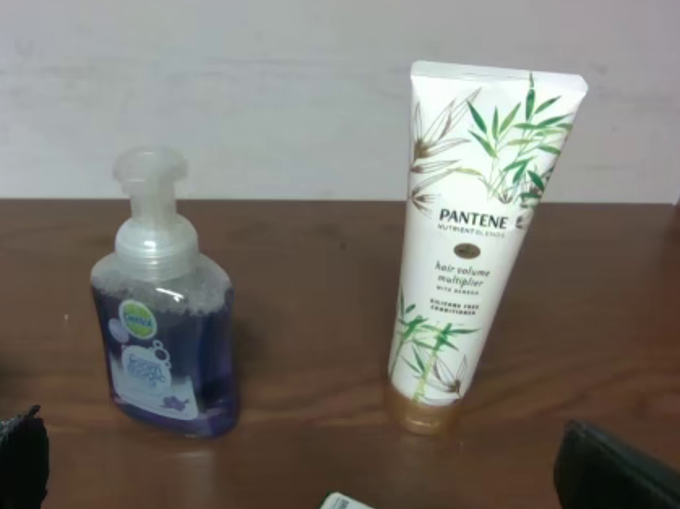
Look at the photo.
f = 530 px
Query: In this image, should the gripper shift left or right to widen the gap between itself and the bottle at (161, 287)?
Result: Right
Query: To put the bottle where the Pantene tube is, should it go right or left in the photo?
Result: Right
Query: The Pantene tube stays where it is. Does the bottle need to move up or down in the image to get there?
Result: Up
